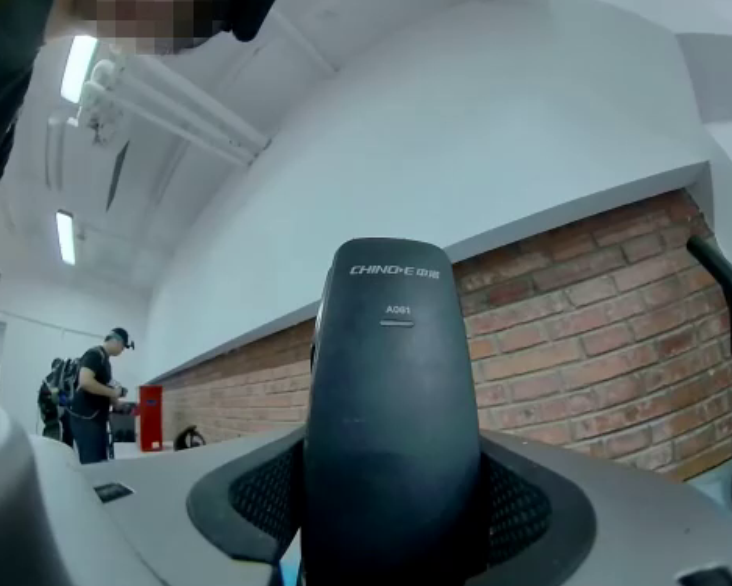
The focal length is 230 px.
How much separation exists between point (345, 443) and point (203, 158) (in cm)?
273.3

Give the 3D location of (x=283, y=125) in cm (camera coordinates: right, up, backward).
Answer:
(-62.5, 122.8, -152.2)

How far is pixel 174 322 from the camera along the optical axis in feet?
6.275

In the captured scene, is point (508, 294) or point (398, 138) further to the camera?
point (398, 138)

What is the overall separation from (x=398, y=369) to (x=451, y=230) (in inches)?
19.83

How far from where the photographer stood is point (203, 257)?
66.87 inches

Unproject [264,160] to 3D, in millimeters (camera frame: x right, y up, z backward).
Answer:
(-707, 913, -1474)

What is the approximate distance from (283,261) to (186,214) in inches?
101.14

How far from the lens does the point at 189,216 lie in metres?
2.506

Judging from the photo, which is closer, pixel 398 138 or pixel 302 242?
pixel 398 138

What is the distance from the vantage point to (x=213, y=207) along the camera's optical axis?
6.599 feet

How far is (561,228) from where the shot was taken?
1.574 ft

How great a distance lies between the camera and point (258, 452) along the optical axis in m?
0.068

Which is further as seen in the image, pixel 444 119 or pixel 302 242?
pixel 302 242

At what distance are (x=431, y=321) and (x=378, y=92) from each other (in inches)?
48.31

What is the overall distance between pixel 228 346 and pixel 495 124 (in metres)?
1.404

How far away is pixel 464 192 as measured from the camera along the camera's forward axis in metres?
0.522

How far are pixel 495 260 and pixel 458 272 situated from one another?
0.107 meters

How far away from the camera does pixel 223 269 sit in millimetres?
1310

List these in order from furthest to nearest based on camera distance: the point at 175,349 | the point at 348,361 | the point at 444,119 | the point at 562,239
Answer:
1. the point at 175,349
2. the point at 444,119
3. the point at 562,239
4. the point at 348,361

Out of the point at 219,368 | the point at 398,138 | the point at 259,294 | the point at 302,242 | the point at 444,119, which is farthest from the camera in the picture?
the point at 219,368

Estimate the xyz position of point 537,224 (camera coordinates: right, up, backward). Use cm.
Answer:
(38.1, 16.1, -44.2)

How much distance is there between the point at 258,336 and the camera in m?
1.002
